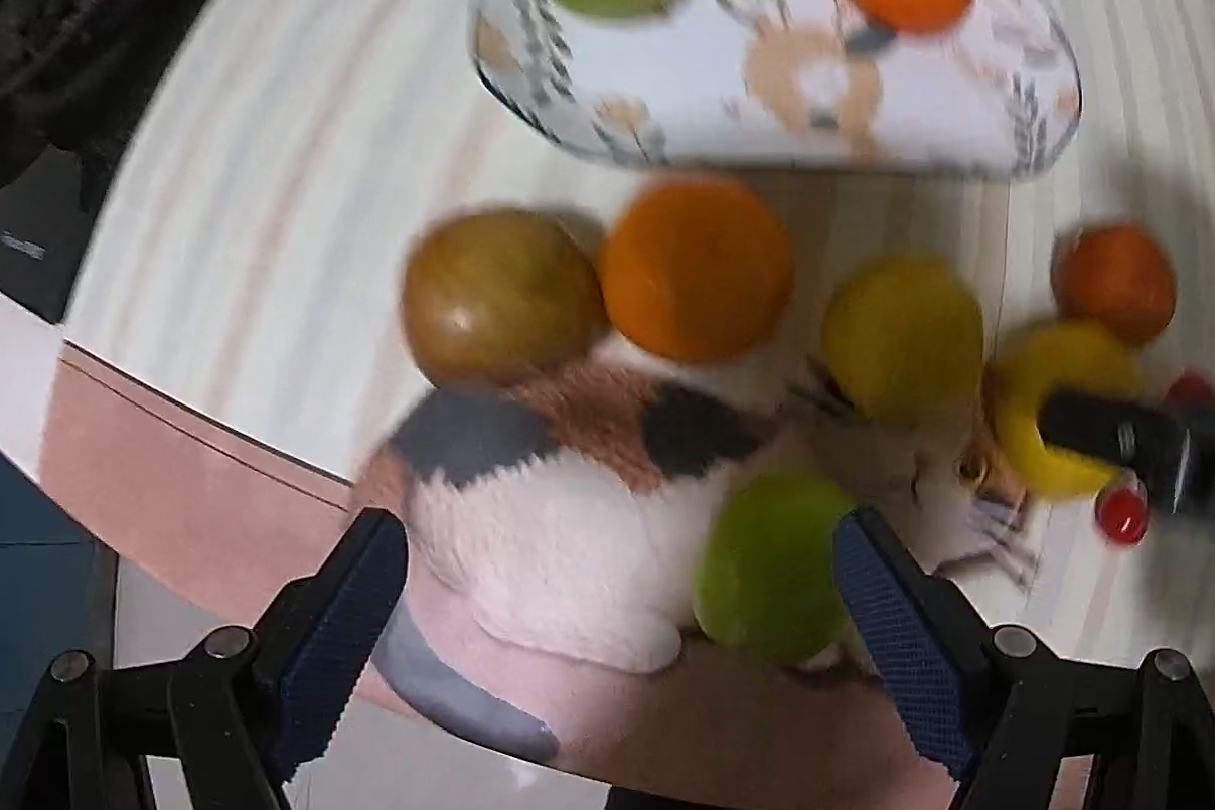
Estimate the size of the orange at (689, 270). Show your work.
True span ≈ 6.2 cm
Endpoints: (599, 270), (793, 270)
Span in pixels = 793 - 599 = 194 px
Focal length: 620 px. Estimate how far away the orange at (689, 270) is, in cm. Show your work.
Distance = focal length * true span / span in pixels = 620 * 6.2 / 194 = 19.8 cm
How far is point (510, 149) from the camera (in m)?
0.245
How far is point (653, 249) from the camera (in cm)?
18.4
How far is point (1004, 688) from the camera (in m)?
0.060
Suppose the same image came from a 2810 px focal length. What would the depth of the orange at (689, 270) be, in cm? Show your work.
Distance = focal length * true span / span in pixels = 2810 * 6.2 / 194 = 89.8 cm
